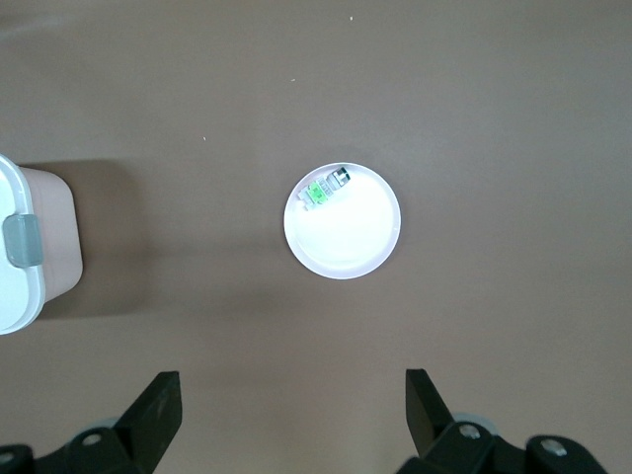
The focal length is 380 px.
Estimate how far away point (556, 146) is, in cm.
60.8
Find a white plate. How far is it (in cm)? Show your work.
Position in the image: (346, 237)
Endpoints: (284, 221), (400, 221)
Size in the image = 400 - 284 = 116 px
Real size: about 18.5 cm
Distance = focal length * real size / size in the image = 380 * 18.5 / 116 = 60.6 cm
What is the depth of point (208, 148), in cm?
61.0
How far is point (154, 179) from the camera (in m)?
0.616
